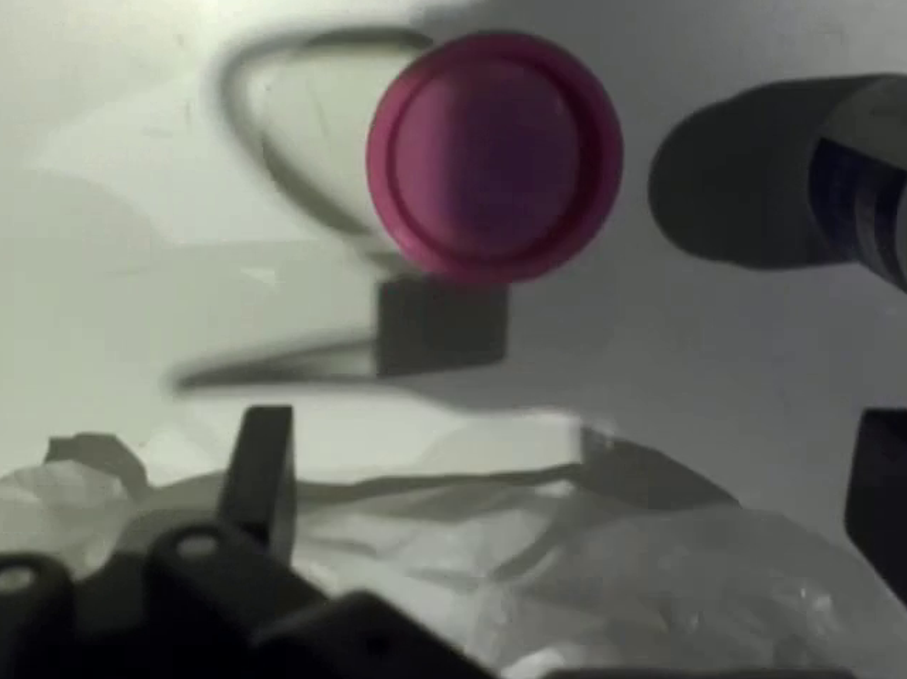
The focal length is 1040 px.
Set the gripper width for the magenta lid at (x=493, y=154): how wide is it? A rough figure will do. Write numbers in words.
fifty millimetres

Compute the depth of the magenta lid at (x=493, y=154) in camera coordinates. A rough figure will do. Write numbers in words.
two hundred eight millimetres

